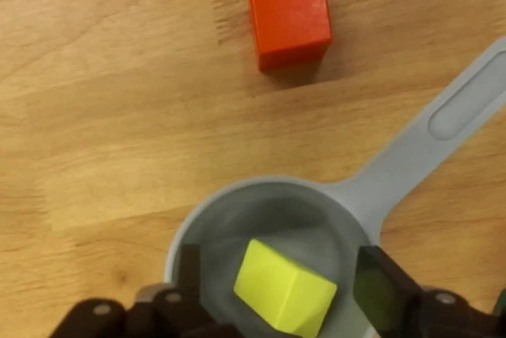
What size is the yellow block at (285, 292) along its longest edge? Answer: 0.040 meters
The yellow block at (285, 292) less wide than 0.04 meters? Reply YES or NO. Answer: YES
